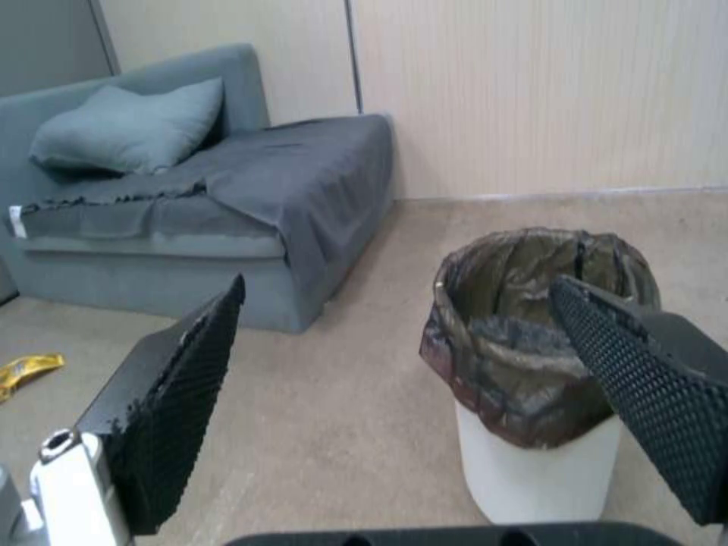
Input: The surface at (72, 139) is how far from the surface at (523, 130) (m)? Leave out the unit.
Output: 1.62
Input: Is it the surface at (472, 315) or the surface at (523, 130) that's farther from the camera?
Output: surface at (523, 130)
Input: Of the surface at (349, 103) and the surface at (682, 63), which one is farther from the camera?
Output: surface at (349, 103)
Input: Is the surface at (544, 130) set back farther from the camera than the surface at (607, 413)?
Output: yes
Input: For this image, determine the depth of the surface at (72, 139). Give it in m. Leave out the unit.
Output: 1.34
